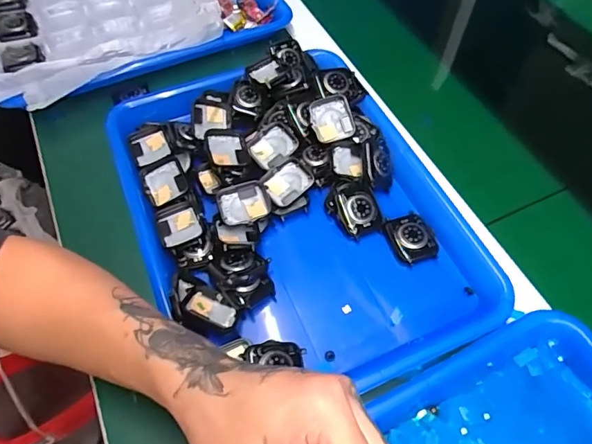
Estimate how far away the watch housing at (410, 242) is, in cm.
38.8
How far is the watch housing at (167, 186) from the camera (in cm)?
41.0
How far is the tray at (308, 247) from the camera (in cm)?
39.5
